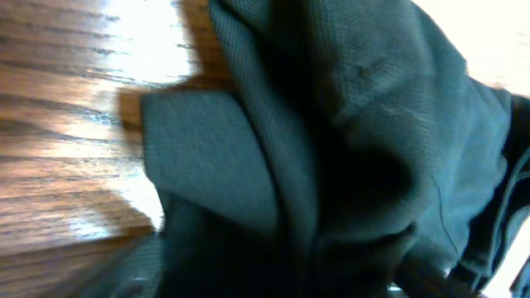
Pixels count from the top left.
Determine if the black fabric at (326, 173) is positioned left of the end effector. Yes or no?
no

